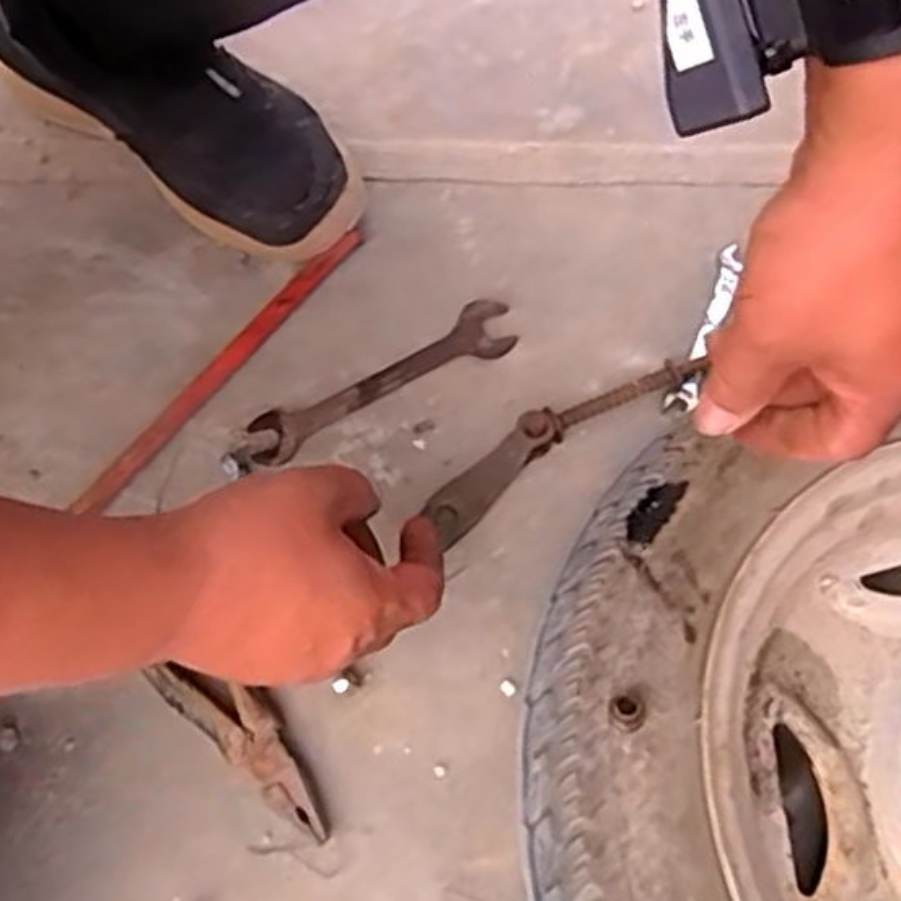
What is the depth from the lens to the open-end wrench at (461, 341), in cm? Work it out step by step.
Edges: (225, 454), (506, 314)
True size across the view ≈ 17.4 cm
Apparent size = √((506 - 225)² + (454 - 314)²) = 314 px
Focal length ≈ 980 px
Depth = focal length · true size / apparent size = 980 · 17.4 / 314 = 54.3 cm
